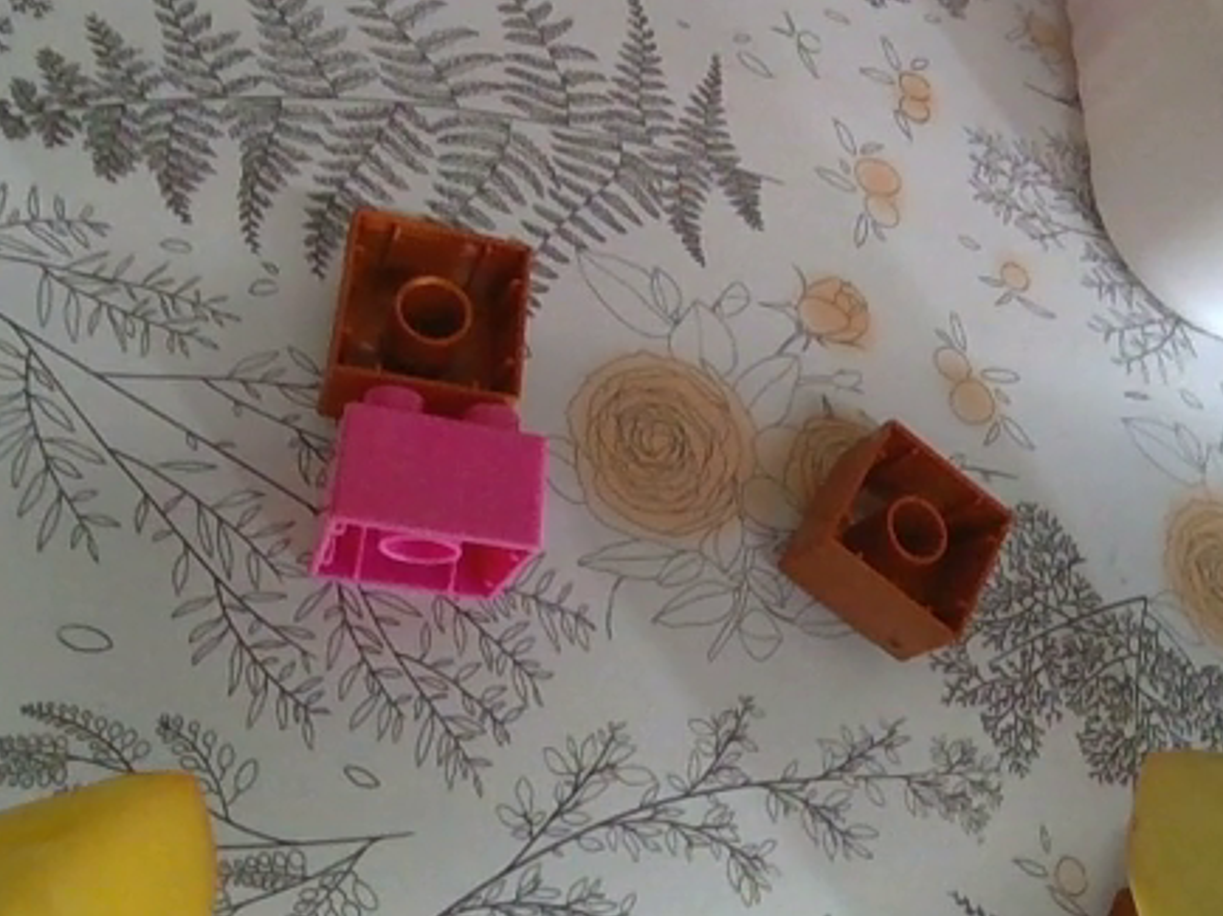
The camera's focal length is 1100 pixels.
> If a robot asked for the rightmost of the pink lego at pixel column 435, row 500 and the brown lego at pixel column 900, row 539 picked the pink lego at pixel column 435, row 500, did it make a mistake?
yes
> If the frame were rotated by two half-turns, where would the pink lego at pixel column 435, row 500 sit relative to the brown lego at pixel column 900, row 539, right or left?
left
